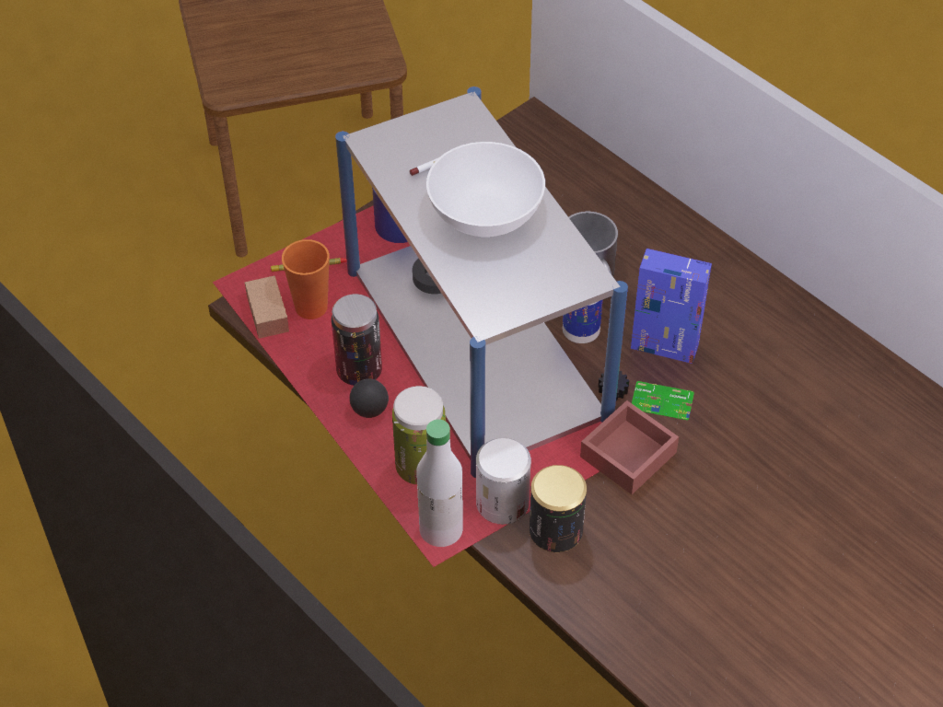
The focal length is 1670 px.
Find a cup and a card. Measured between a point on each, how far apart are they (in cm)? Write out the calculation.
Cup: pixel (308, 277), depth ≈ 246.0 cm
Card: pixel (663, 399), depth ≈ 244.8 cm
Offset across the image ≈ 55.3 cm
Depth offset = 246.0 - 244.8 = 1.2 cm
Total distance = √(offset across the image² + depth offset²) = √(55.3² + 1.2²) = 55.3 cm
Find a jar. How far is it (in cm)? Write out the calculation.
Location: (356, 339)
Opposite edges: (334, 341), (380, 337)
Size in the image = √((380 - 334)² + (341 - 337)²) = 46 px
Actual size ≈ 6.6 cm
Depth = focal length · actual size / size in the image = 1670 · 6.6 / 46 = 239.6 cm
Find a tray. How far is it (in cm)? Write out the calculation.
Location: (629, 446)
Opposite edges: (600, 425), (658, 468)
Size in the image = √((658 - 600)² + (468 - 425)²) = 72 px
Actual size ≈ 10.4 cm
Depth = focal length · actual size / size in the image = 1670 · 10.4 / 72 = 241.2 cm
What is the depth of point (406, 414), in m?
2.25
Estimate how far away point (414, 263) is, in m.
2.58
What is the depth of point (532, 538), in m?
2.29
